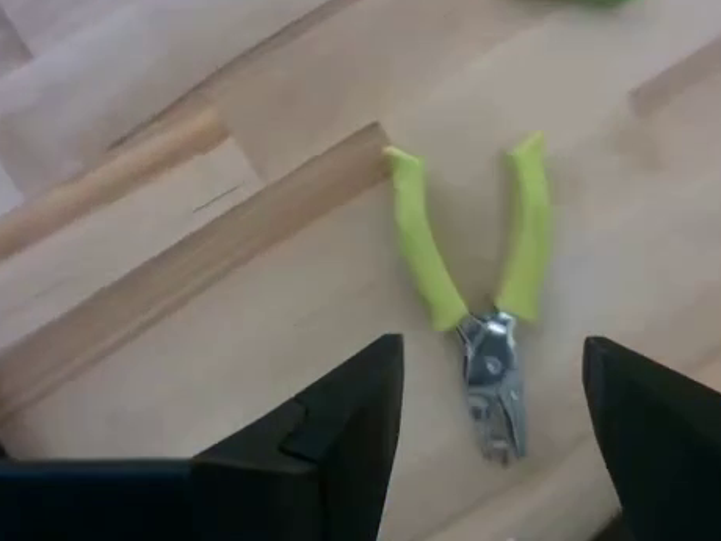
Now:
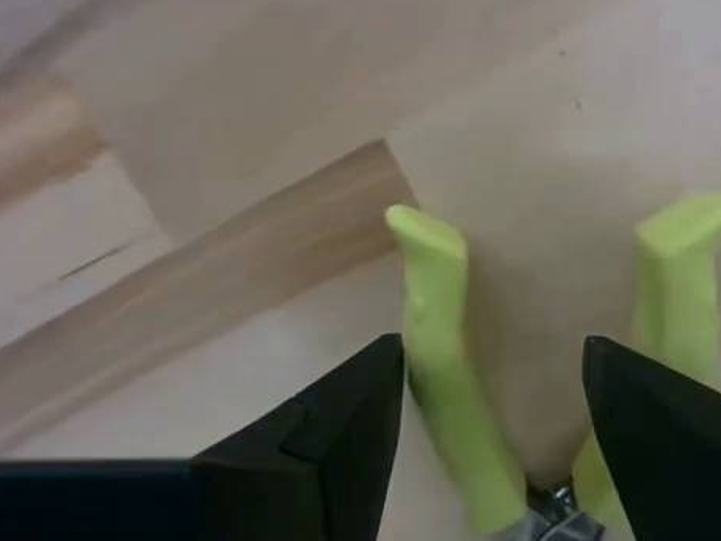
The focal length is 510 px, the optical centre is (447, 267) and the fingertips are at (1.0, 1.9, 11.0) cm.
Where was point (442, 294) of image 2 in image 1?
[414, 186]
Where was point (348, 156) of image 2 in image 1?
[359, 130]
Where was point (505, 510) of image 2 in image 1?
[453, 310]
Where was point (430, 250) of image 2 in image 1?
[407, 161]
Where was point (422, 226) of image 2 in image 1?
[402, 152]
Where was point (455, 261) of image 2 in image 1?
[419, 168]
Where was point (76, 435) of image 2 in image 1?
[194, 312]
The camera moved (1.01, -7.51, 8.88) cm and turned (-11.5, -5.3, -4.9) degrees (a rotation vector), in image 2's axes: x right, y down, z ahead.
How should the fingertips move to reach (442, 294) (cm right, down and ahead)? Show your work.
Same point in image 1: (414, 186)
Lens distortion: small
Corrected for the turn = (414, 186) rotated by (11.5, 5.3, 4.9) degrees = (473, 76)
Disparity in y = 76 − 294 = -218 px
Pixels from centre = 76 − 267 = -191 px
Depth = (focal length × move down − pixels from centre × move ahead) / disparity = (510 × (-7.51) − (-191) × 8.88) / (-218) = (-3830.1 − (-1696.08)) / (-218) = -2134.02 / (-218) = 9.8 cm
Right of the camera = (x − centre x) × depth / focal length = (442 − 447) × 9.8 / 510 = -0.1 cm
Down from the camera = (y − centre y) × depth / focal length = (294 − 267) × 9.8 / 510 = 0.5 cm
Offset = (right, down, depth) − fingertips = (-0.1, 0.5, 9.8) − (1.0, 1.9, 11.0) = (-1.1, -1.4, -1.2) cm
Between the fingers? maybe
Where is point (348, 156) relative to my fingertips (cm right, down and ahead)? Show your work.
Same point in image 1: (359, 130)
Lens distortion: small
Corrected for the turn = (359, 130) rotated by (11.5, 5.3, 4.9) degrees = (419, 9)
Disparity in y = 9 − 156 = -147 px
Pixels from centre = 9 − 267 = -258 px
Depth = (focal length × move down − pixels from centre × move ahead) / disparity = (510 × (-7.51) − (-258) × 8.88) / (-147) = (-3830.1 − (-2291.04)) / (-147) = -1539.06 / (-147) = 10.5 cm
Right of the camera = (x − centre x) × depth / focal length = (348 − 447) × 10.5 / 510 = -2.0 cm
Down from the camera = (y − centre y) × depth / focal length = (156 − 267) × 10.5 / 510 = -2.3 cm
Offset = (right, down, depth) − fingertips = (-2.0, -2.3, 10.5) − (1.0, 1.9, 11.0) = (-3.0, -4.2, -0.5) cm
Between the fingers? no
